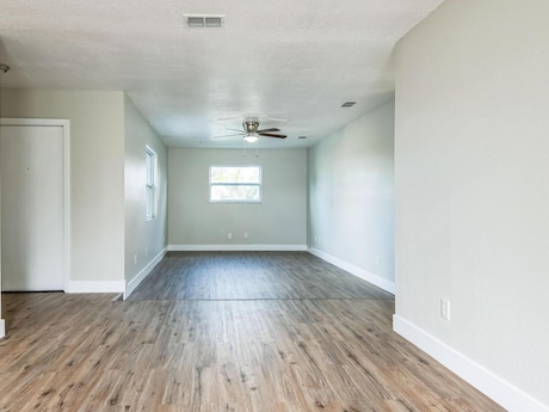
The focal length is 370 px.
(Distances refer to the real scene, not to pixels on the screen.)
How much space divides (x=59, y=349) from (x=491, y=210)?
3.04 meters

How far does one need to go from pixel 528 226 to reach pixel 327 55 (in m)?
2.19

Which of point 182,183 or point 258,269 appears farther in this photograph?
point 182,183

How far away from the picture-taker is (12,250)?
13.4 ft

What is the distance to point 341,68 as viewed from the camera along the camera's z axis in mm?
3761

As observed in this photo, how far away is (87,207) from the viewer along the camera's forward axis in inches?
164

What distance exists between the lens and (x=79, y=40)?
2.86 metres

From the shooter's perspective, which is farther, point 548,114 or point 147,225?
point 147,225

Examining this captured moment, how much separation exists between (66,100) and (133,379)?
3.43 metres

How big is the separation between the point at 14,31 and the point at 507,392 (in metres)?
4.06

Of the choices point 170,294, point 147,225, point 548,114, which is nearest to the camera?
point 548,114

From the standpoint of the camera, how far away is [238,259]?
7473 millimetres

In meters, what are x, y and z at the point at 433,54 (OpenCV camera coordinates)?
(1.11, -1.08, 2.75)

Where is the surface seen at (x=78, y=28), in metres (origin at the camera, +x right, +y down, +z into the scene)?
(-1.51, -1.37, 2.67)

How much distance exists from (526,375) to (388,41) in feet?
8.32

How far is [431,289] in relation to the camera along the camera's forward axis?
9.12 ft

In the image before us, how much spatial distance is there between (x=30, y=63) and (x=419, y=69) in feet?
11.4

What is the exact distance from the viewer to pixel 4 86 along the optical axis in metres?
3.92

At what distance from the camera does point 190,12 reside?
8.31 ft

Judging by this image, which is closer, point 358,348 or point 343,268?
point 358,348

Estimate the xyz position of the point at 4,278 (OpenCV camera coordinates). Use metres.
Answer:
(-3.25, 0.88, 4.09)

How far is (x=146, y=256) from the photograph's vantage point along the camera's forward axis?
18.9 ft

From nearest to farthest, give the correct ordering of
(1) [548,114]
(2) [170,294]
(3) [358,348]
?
(1) [548,114], (3) [358,348], (2) [170,294]
